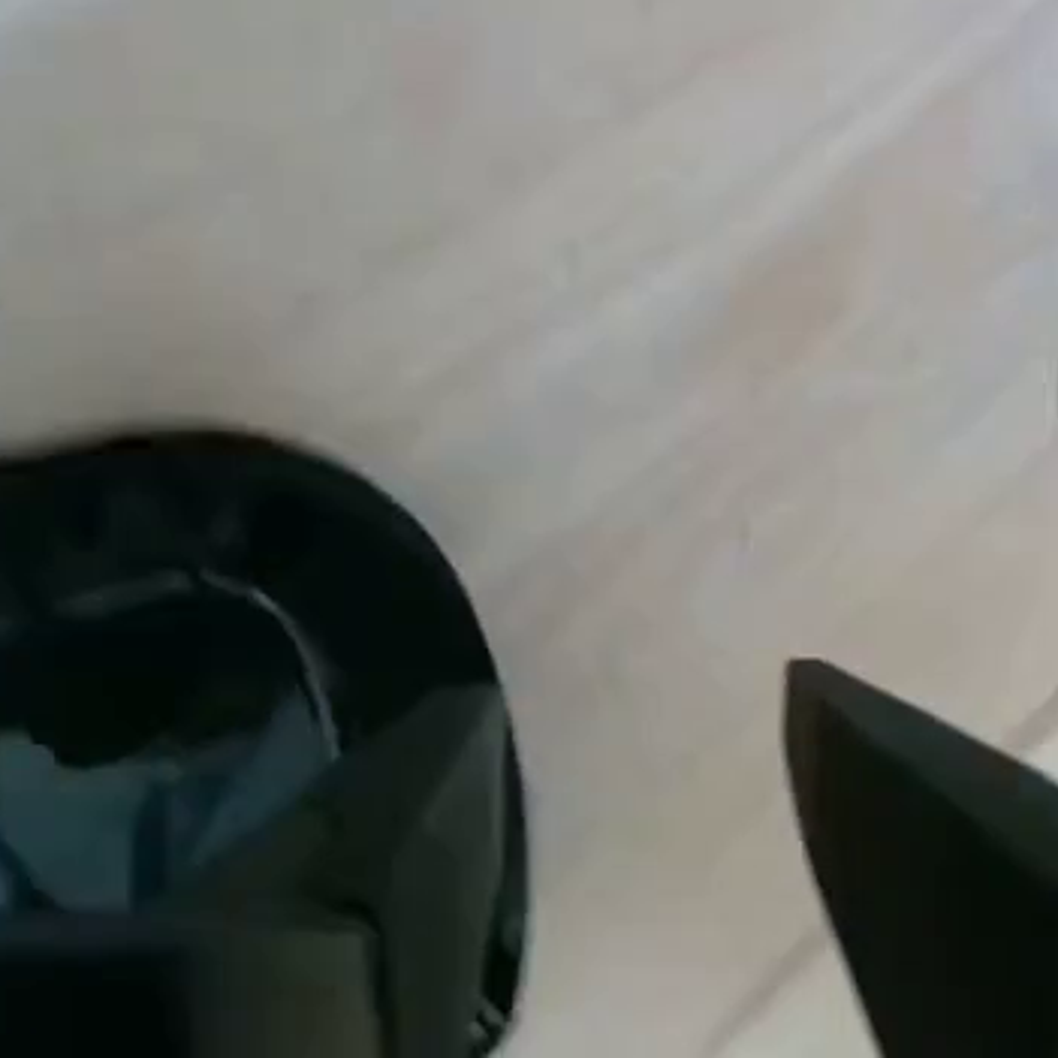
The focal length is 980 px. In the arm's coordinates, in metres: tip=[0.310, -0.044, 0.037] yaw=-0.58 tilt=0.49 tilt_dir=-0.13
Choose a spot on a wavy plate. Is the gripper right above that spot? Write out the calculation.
Wavy plate: pixel (28, 697)
Going straight down, the gripper lands at: (498, 621)
Offset right in the picture: about -0.062 m
Offset up in the picture: about -0.001 m
Picture right, in the arm's axes = (cos(yaw), sin(yaw)) = (cos(-0.58), sin(-0.58)) = (0.836, -0.548)
Picture up, in the arm's axes = (-sin(yaw), cos(yaw)) = (0.548, 0.836)
Move = offset right * picture right + offset up * picture up = -0.062 * (0.836, -0.548) + (-0.001) * (0.548, 0.836) = (-0.052, 0.033) m
Goal = tip + move = (0.310, -0.044) + (-0.052, 0.033) = (0.258, -0.011) m
Distance to move = sqrt((-0.052)^2 + 0.033^2) = 0.062 m
Lined up (within 0.02 m)? 0.062 >= 0.02, so no
